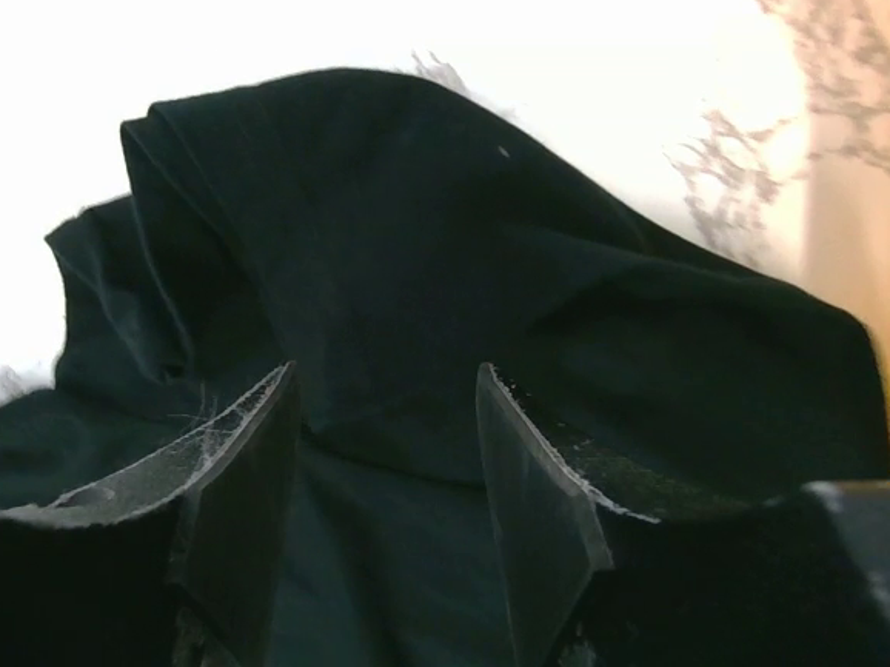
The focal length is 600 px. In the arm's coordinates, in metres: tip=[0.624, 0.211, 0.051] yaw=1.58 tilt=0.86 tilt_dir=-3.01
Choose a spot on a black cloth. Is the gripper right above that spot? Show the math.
Black cloth: pixel (351, 224)
Going straight down, the gripper lands at: (397, 371)
Offset right in the picture ≈ -0.012 m
Offset up in the picture ≈ 0.041 m
Picture right, in the arm's axes = (cos(yaw), sin(yaw)) = (cos(1.58), sin(1.58)) = (-0.009, 1.000)
Picture up, in the arm's axes = (-sin(yaw), cos(yaw)) = (-1.000, -0.009)
Move = offset right × picture right + offset up × picture up = -0.012 × (-0.009, 1.000) + 0.041 × (-1.000, -0.009) = (-0.041, -0.012) m
Target = tip + move = (0.624, 0.211) + (-0.041, -0.012) = (0.583, 0.199) m
Length of the move = √((-0.041)² + (-0.012)²) = 0.043 m
Lined up (within 0.02 m)? 0.043 ≥ 0.02, so no
